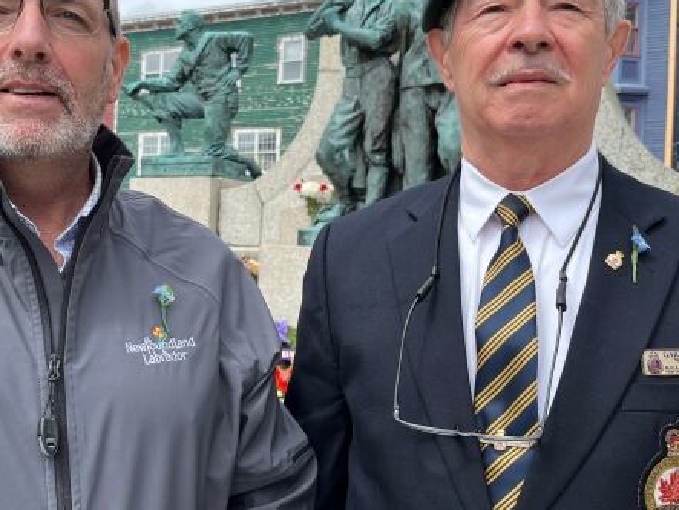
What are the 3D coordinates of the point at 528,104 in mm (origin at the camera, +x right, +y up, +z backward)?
(313, 252, -1584)

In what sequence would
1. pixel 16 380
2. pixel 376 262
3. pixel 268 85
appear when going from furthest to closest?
pixel 268 85 > pixel 376 262 > pixel 16 380

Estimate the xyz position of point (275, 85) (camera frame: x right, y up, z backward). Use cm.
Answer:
(-201, 527, -2860)

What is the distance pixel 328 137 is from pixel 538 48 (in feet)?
22.1

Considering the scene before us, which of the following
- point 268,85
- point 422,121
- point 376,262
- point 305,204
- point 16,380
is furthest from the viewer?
point 268,85

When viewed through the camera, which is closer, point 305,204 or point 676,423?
point 676,423

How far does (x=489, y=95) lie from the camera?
1.61 metres

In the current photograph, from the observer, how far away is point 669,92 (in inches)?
1138

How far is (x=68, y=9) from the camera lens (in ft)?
5.44

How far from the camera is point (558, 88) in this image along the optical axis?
1.59 meters

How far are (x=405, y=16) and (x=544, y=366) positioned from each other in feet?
21.8

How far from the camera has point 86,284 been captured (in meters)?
1.55

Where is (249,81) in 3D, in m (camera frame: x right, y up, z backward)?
(-2.85, 5.45, -28.97)

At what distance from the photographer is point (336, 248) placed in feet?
5.85

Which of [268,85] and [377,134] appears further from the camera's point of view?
[268,85]

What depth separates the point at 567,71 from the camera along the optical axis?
1597 mm

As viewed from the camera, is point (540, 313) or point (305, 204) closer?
point (540, 313)

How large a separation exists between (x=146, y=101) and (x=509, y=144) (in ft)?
30.7

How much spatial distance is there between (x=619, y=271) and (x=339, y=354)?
0.50m

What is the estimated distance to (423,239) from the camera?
1.70 meters

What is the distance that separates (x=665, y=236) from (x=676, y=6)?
29576 mm

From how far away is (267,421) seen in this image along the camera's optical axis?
1.62 m

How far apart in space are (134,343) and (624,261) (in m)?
0.82
